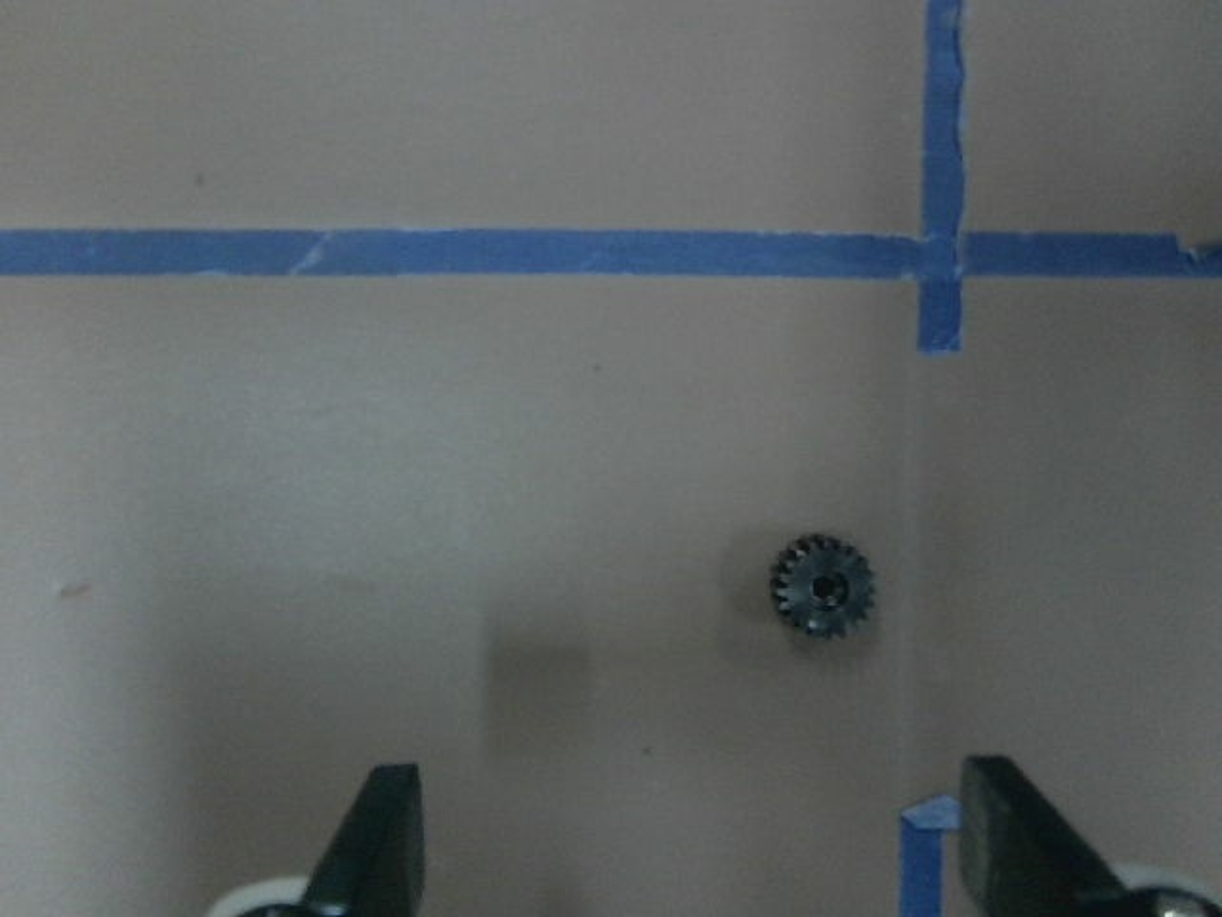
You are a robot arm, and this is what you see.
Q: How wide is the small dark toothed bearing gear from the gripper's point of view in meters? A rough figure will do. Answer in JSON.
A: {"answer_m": 0.02}
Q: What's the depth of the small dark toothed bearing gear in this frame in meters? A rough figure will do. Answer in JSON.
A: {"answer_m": 0.20}
